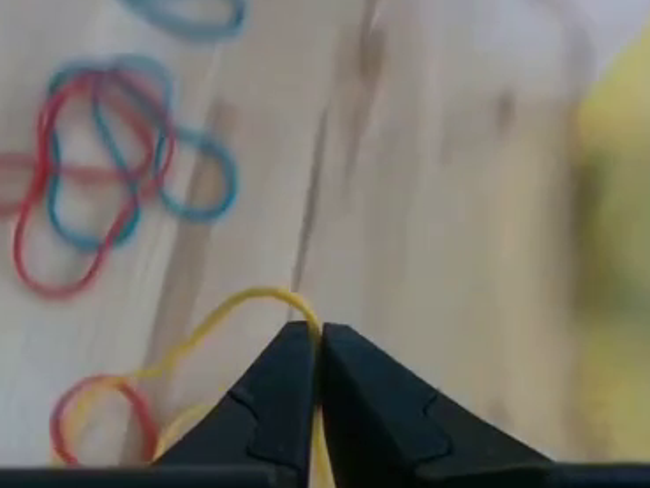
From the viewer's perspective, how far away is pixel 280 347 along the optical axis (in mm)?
92

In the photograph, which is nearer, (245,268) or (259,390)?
(259,390)

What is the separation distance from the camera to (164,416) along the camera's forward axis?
0.573 ft

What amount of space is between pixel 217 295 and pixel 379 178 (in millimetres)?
83

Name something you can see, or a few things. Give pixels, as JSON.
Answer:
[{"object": "yellow-orange rubber band", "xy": [265, 293]}]

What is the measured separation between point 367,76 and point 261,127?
0.057 m

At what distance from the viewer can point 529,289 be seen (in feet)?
0.790

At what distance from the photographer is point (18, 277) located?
0.568 feet

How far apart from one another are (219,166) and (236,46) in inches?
2.18

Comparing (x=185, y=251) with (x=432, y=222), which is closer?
(x=185, y=251)

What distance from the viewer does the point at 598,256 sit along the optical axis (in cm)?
23.8

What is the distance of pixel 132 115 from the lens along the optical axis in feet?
0.674

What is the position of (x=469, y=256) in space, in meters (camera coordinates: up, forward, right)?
(-0.005, 0.236, 0.057)

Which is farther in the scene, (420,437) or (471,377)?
(471,377)

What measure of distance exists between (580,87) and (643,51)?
4.9 cm

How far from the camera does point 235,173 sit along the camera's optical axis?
212 millimetres

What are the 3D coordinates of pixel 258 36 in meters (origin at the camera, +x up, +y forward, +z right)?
(0.086, 0.237, -0.028)

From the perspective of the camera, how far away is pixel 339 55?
248mm
